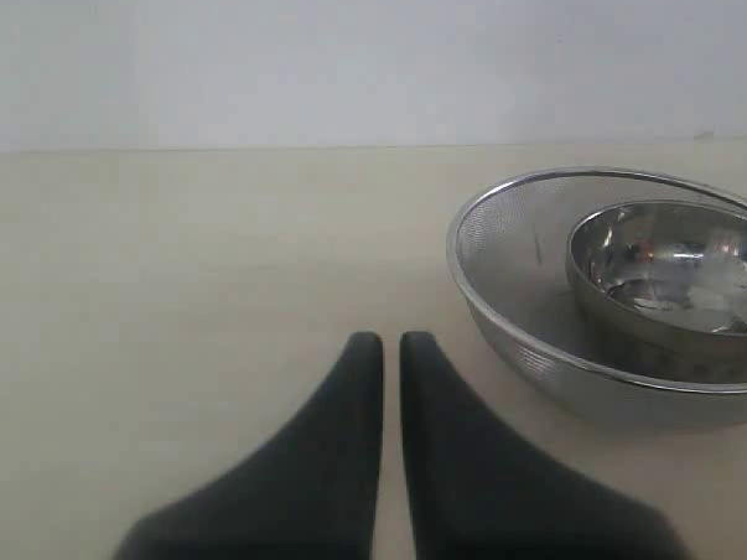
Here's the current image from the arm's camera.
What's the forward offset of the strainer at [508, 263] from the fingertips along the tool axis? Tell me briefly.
26.3 centimetres along the approach axis.

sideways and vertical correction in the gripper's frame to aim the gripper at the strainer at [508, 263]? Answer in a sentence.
It's 7.3 centimetres right and 8.4 centimetres down in the gripper's frame.

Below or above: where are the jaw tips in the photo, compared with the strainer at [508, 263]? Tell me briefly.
In the photo, the jaw tips are below the strainer at [508, 263].

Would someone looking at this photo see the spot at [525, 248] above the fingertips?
Yes.

